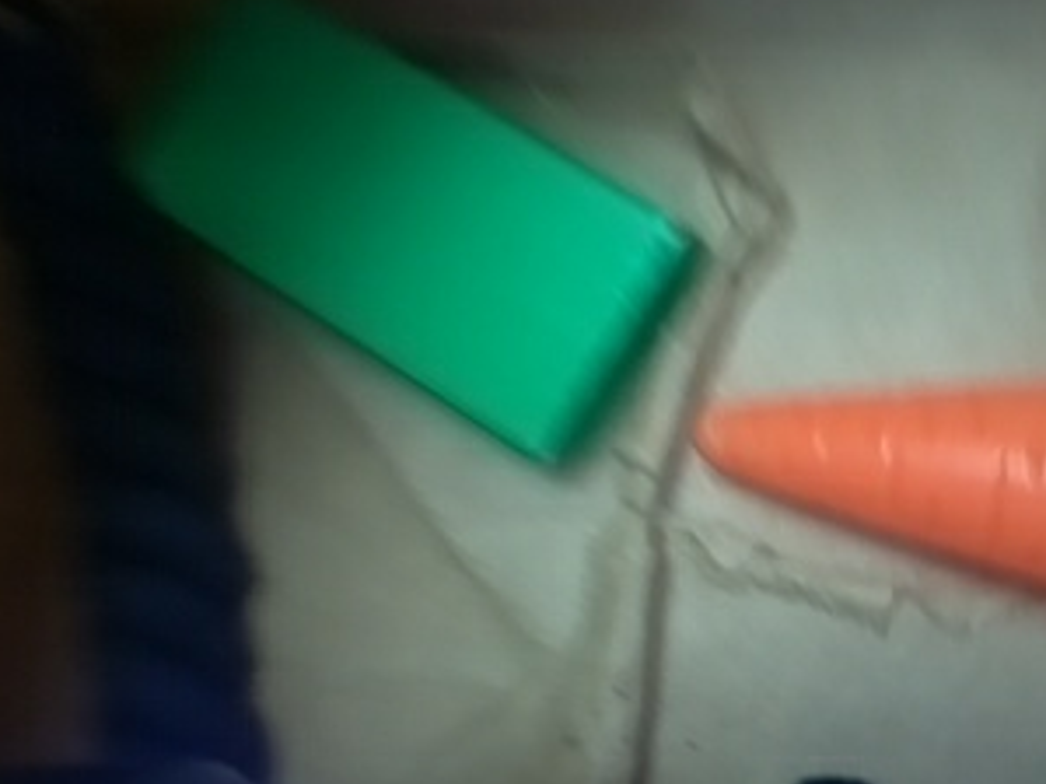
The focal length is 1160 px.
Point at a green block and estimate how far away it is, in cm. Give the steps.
Location: (516, 281)
Edges: (180, 62), (633, 360)
Apparent span = sqrt((633 - 180)^2 + (360 - 62)^2) = 542 px
True span ≈ 6.2 cm
Distance from the camera = focal length * true span / apparent span = 1160 * 6.2 / 542 = 13.3 cm
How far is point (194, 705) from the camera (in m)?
0.127
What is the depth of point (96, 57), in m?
0.138
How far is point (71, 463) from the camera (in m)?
0.130
